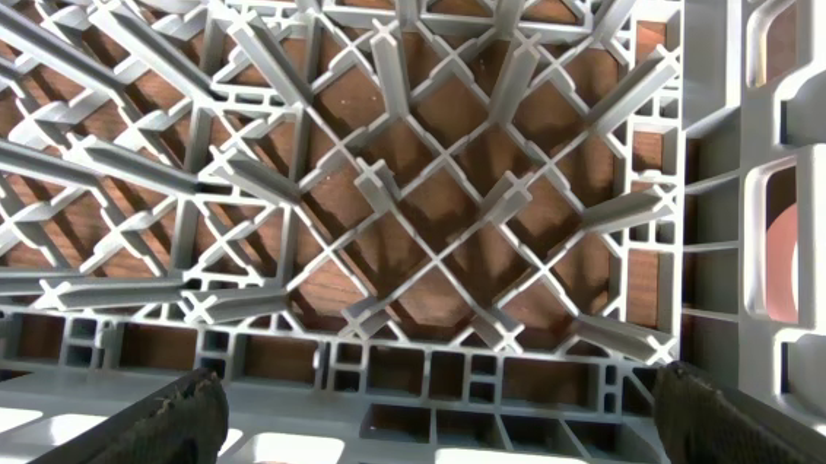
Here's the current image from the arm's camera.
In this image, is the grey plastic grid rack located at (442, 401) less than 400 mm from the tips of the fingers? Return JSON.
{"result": true}
